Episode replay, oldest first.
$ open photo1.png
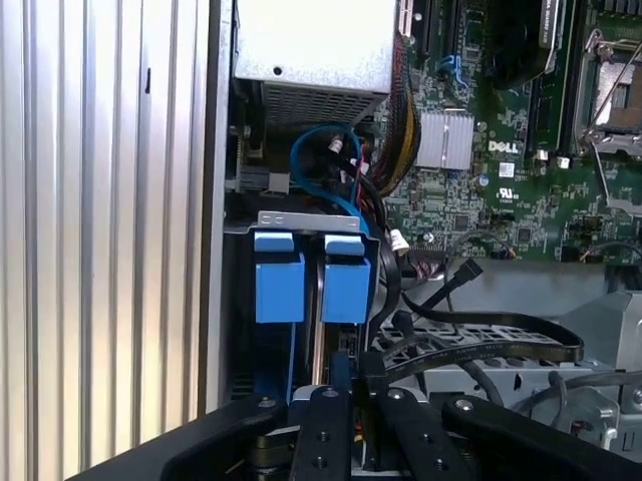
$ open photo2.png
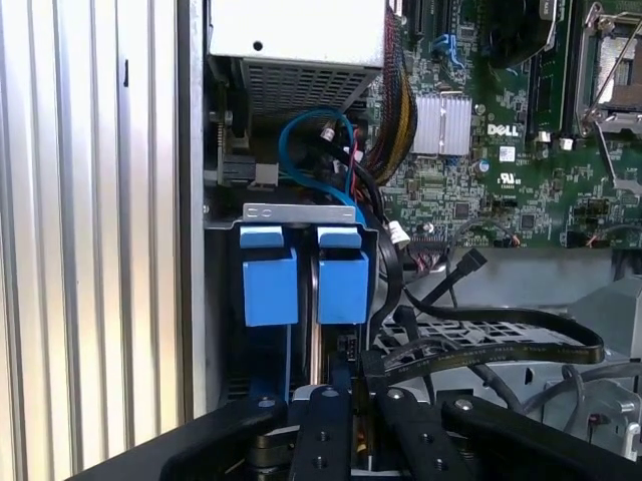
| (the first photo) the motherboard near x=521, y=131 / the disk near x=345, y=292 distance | 23.8cm |
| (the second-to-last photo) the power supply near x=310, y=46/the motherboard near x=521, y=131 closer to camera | the power supply |
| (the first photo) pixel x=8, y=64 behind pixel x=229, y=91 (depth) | 13.4cm |
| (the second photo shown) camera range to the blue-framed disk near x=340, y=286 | 15.9cm |
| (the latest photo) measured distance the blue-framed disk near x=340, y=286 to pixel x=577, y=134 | 27.0cm |
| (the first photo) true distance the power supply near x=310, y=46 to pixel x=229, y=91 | 3.6cm |
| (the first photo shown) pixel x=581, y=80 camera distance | 32.1cm |
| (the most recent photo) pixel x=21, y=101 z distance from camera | 27.2cm |
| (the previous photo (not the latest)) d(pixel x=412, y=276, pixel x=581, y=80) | 21.3cm |
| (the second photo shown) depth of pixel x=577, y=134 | 31.2cm |
